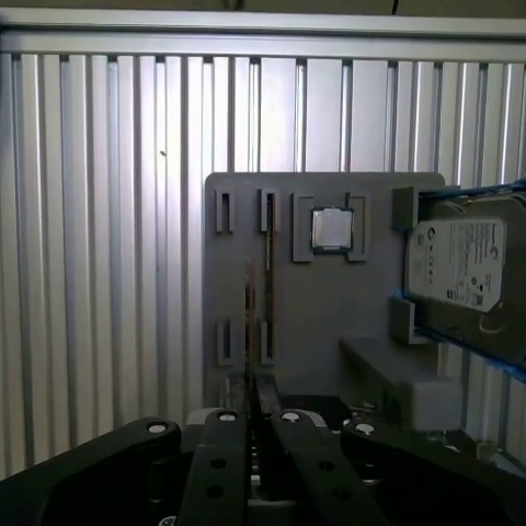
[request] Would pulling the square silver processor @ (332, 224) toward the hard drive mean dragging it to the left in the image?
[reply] no
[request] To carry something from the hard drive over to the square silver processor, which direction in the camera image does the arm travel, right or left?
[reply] left
